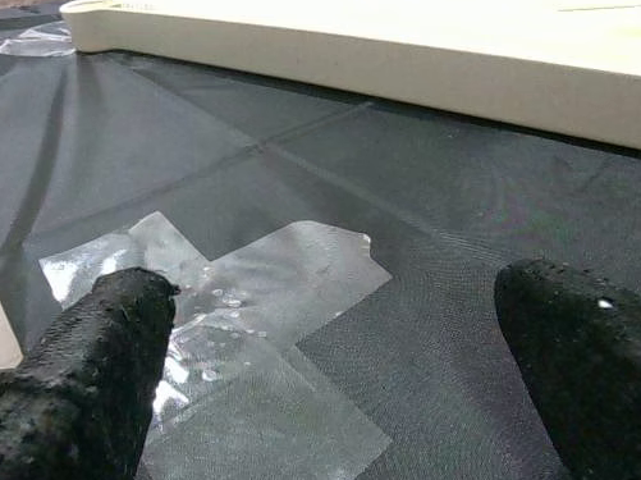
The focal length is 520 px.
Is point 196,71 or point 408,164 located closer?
point 408,164

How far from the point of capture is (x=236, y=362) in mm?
163

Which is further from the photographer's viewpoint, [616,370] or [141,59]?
[141,59]

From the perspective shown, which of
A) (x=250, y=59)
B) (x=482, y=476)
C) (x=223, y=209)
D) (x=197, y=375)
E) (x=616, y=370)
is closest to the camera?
(x=616, y=370)

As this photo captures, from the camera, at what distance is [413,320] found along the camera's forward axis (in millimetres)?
171

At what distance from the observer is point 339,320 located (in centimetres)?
17.4

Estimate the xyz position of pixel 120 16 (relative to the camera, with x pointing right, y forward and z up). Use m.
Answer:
(-0.168, 0.427, 0.188)

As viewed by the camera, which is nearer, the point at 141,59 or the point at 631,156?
the point at 631,156

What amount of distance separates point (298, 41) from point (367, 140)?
0.10m

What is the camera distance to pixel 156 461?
137 millimetres

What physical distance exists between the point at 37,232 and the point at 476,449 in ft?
0.67

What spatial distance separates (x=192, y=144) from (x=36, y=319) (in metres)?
0.14

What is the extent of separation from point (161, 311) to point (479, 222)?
152 mm

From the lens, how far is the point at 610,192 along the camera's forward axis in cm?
22.1

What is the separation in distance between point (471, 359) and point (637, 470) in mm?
92

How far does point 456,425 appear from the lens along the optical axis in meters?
0.14

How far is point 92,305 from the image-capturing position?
0.08 meters

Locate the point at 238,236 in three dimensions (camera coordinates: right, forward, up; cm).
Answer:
(-3.4, 21.7, 0.1)

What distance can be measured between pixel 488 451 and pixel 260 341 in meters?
0.07

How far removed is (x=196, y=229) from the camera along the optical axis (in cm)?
22.3

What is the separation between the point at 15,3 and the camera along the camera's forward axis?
90.2cm

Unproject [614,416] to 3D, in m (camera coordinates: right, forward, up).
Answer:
(0.039, 0.069, -0.023)

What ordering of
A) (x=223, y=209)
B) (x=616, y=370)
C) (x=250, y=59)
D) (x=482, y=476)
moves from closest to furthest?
(x=616, y=370)
(x=482, y=476)
(x=223, y=209)
(x=250, y=59)
